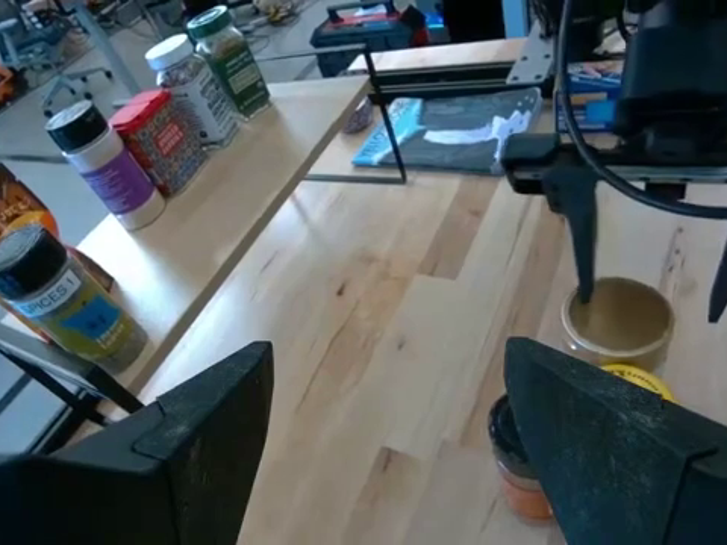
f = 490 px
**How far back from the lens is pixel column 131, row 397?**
The range from the camera to pixel column 131, row 397 is 31.3 centimeters.

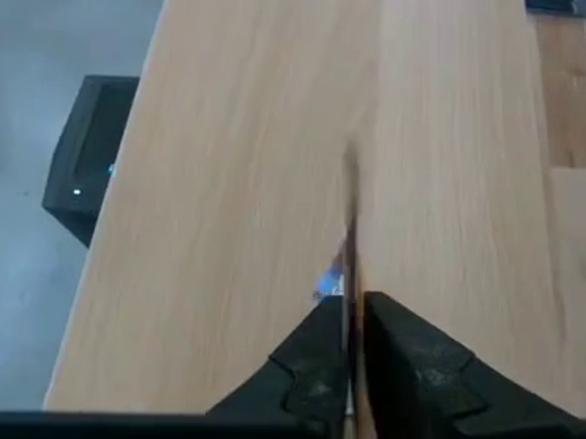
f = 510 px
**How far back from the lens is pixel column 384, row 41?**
The range from the camera to pixel column 384, row 41 is 26.4 centimeters.

